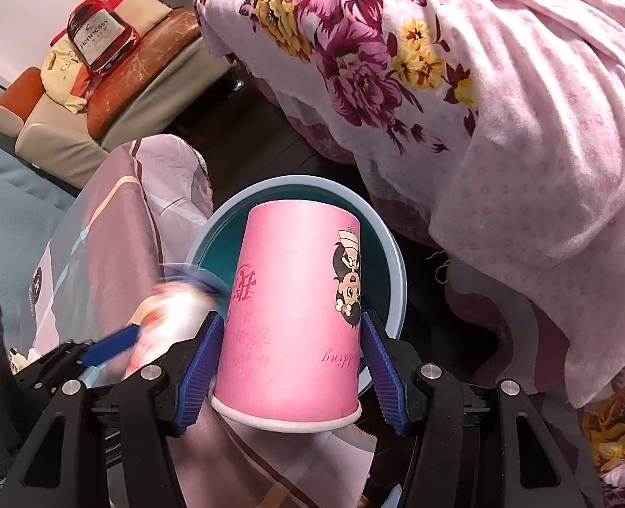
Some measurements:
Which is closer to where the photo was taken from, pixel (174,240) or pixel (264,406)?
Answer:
Pixel (264,406).
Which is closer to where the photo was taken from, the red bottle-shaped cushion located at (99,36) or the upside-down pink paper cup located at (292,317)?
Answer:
The upside-down pink paper cup.
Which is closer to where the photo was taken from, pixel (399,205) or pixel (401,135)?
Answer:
Pixel (401,135).
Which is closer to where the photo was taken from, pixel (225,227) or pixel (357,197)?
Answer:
Pixel (357,197).
